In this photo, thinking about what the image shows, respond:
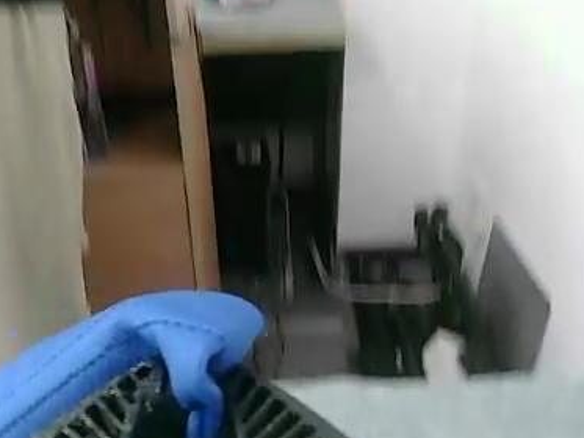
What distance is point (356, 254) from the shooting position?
5.539 ft

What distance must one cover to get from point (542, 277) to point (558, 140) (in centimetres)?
21.2

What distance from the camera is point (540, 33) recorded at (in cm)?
103.5

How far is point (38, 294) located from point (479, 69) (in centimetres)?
81.4

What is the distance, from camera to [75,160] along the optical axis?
0.831 m

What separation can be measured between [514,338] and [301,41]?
0.618 meters

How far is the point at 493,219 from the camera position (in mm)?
1262

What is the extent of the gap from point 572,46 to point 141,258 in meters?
0.707

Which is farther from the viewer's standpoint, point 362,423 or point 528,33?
point 528,33

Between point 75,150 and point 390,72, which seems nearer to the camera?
point 75,150

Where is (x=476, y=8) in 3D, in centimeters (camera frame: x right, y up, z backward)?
(30.3, 34.7, -122.8)

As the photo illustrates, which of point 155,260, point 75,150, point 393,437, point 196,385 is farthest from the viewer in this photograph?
point 155,260

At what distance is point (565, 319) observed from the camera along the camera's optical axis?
103.3 centimetres

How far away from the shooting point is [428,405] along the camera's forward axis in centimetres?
54.1

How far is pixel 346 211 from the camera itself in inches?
62.52

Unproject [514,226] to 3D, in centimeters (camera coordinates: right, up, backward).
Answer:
(35.4, -1.2, -117.4)

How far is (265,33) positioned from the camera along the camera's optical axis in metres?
1.235
